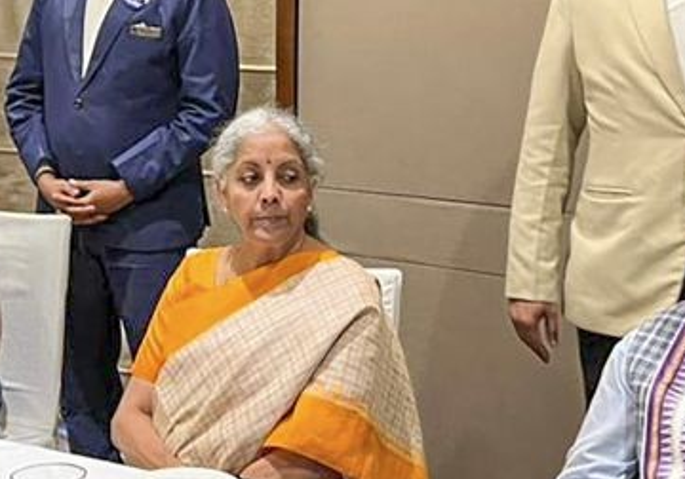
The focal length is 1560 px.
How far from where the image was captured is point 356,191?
12.4 ft

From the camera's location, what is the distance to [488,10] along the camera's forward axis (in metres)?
3.50

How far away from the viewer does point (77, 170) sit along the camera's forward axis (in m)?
3.62

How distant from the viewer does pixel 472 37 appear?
3.53 meters

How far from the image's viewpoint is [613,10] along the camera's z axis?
2.88 meters

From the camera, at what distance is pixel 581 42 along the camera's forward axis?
2932mm

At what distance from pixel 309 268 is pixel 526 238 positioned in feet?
1.95

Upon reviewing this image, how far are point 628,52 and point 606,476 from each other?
1.04m

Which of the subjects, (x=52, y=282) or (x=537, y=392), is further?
(x=537, y=392)

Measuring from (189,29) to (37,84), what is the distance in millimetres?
451

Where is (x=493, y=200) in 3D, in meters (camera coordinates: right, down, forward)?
(0.34, -0.09, 3.59)

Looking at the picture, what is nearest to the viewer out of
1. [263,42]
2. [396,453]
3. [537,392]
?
[396,453]

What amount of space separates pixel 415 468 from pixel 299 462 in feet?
0.62

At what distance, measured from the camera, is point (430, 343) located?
3.70 metres

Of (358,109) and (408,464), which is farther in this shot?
(358,109)

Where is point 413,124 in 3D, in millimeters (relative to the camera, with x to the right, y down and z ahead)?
(164, -265, 3645)

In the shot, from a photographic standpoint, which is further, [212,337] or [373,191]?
[373,191]

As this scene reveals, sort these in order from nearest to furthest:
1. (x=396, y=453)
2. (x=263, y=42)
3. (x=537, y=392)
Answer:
(x=396, y=453), (x=537, y=392), (x=263, y=42)

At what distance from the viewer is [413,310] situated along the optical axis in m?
3.74

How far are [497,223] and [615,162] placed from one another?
69cm

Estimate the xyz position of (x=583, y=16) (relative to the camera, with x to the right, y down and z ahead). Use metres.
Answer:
(0.44, -0.41, 2.92)

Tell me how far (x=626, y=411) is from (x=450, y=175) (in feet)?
5.26

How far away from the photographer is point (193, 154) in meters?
3.53
